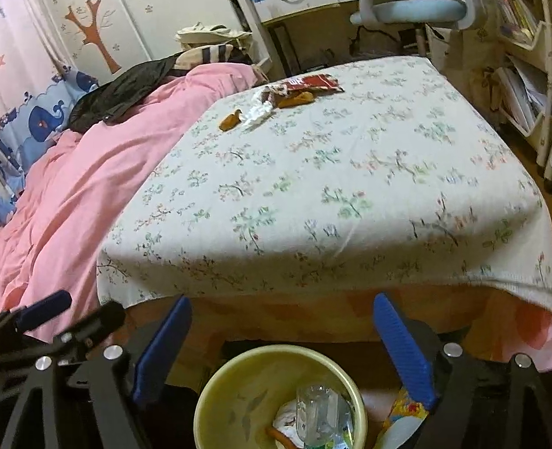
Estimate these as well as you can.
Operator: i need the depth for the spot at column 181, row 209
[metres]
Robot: 0.301 m, roughly.
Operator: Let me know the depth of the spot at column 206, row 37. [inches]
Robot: The spot at column 206, row 37 sits about 39.2 in away.
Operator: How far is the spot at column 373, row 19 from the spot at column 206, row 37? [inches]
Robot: Somewhere around 30.4 in.
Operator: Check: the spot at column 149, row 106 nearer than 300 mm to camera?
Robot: nope
